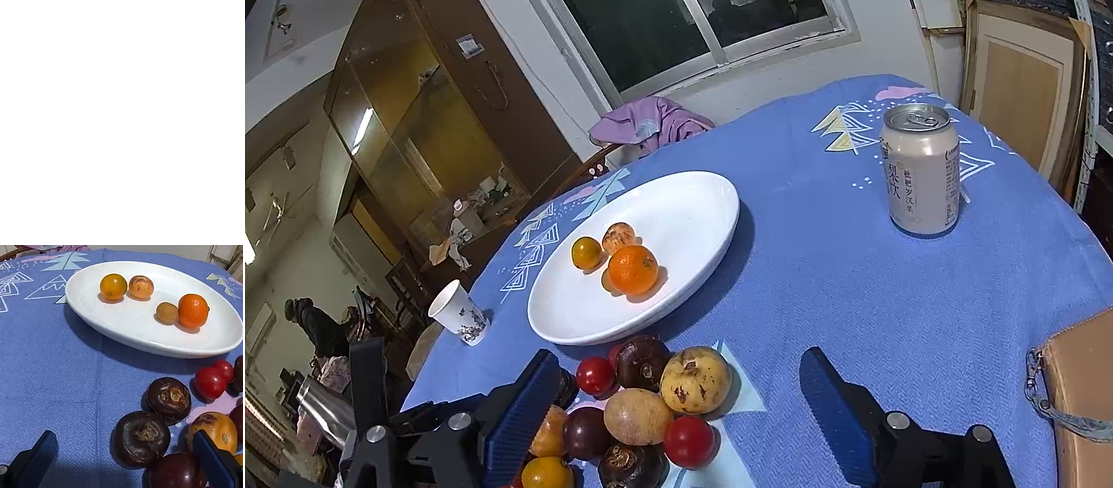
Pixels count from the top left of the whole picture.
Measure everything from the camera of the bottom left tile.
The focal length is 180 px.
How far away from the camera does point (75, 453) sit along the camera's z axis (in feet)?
0.398

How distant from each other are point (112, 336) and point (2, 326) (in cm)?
16.1

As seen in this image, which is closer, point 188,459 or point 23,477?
point 23,477

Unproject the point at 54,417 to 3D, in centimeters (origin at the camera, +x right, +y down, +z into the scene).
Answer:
(-5.5, 4.1, 13.7)

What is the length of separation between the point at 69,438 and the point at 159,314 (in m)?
0.176

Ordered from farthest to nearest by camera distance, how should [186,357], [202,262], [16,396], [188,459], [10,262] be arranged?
[202,262], [10,262], [186,357], [16,396], [188,459]

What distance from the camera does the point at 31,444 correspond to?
4.69 inches

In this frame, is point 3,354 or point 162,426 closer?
point 162,426

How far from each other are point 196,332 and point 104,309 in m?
0.126

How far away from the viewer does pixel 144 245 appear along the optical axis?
3.655ft

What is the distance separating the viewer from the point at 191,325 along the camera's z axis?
211 mm

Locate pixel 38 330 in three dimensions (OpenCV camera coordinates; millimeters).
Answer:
(-102, -46, 203)

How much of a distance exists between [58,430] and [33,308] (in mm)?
189

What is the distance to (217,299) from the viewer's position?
273 mm

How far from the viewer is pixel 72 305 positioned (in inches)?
7.11

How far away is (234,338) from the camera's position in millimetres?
194

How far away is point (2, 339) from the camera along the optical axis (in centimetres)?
18.9
